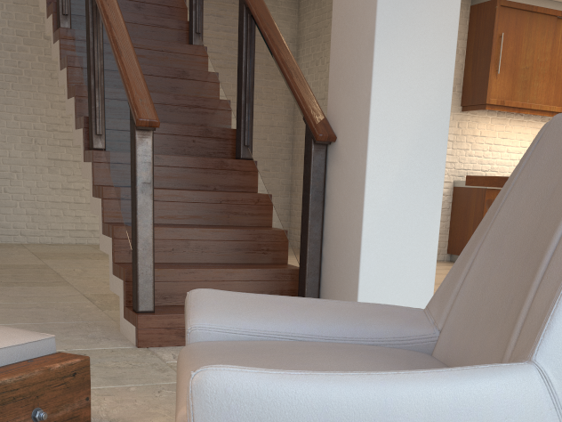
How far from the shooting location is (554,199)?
5.43 ft

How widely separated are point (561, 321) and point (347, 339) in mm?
678

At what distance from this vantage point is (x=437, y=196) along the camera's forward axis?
13.0 feet

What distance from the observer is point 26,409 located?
5.82 ft

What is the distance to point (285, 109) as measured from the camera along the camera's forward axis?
4.52m

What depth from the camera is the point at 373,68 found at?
3773mm

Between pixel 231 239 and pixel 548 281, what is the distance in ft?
10.0

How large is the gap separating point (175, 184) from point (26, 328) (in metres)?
1.25

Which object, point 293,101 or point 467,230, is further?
point 467,230

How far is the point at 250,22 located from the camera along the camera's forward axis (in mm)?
5009

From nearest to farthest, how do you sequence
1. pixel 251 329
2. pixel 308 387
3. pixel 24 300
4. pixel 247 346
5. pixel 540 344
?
pixel 308 387 < pixel 540 344 < pixel 247 346 < pixel 251 329 < pixel 24 300

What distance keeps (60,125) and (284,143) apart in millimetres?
5037

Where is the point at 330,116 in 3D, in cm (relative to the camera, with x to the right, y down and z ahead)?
(25, -46, 415)

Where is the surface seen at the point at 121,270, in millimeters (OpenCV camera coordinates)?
(-809, 299, 4026)

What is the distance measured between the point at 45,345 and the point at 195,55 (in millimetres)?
4130

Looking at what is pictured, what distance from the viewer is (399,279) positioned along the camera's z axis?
12.8 feet

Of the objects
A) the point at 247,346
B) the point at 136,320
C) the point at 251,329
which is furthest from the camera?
the point at 136,320

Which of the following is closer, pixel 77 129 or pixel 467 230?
pixel 77 129

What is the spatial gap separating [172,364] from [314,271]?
3.43ft

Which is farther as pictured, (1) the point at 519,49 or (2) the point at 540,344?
(1) the point at 519,49

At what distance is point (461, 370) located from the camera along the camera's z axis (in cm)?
130

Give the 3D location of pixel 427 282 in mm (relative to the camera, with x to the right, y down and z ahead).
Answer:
(745, 353, 3962)

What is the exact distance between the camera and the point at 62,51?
5.52 meters
